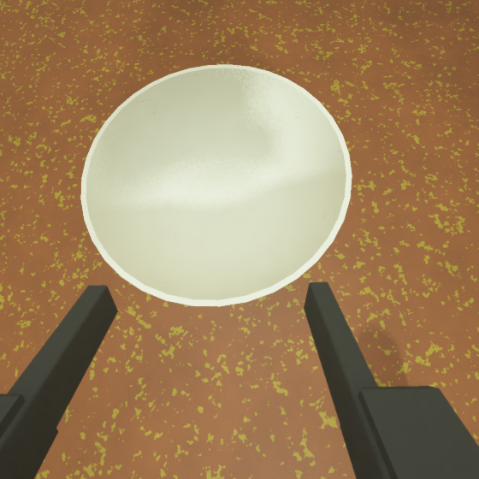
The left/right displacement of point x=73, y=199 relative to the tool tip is 12.5 cm to the left.
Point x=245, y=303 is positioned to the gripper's right.
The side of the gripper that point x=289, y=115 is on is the right.
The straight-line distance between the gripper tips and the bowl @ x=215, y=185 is 11.8 cm.
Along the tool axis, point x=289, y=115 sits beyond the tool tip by 11.9 cm.
